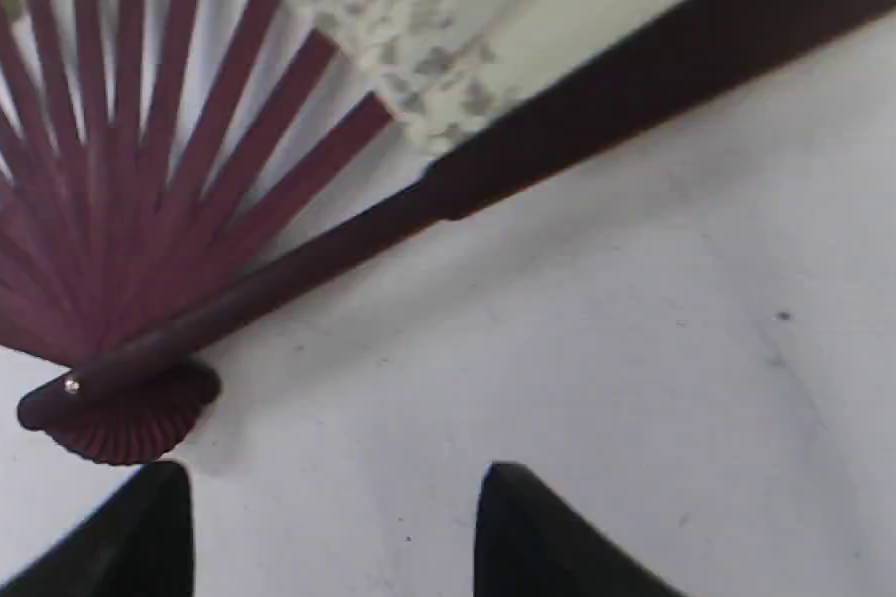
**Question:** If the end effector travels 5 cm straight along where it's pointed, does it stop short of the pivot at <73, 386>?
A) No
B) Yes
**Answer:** B

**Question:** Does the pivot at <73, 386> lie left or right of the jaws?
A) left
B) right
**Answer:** A

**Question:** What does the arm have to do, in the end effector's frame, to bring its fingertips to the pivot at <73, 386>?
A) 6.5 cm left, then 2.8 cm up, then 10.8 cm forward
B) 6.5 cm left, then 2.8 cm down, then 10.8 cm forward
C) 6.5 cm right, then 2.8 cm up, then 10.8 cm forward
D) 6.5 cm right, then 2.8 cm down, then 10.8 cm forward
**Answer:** B

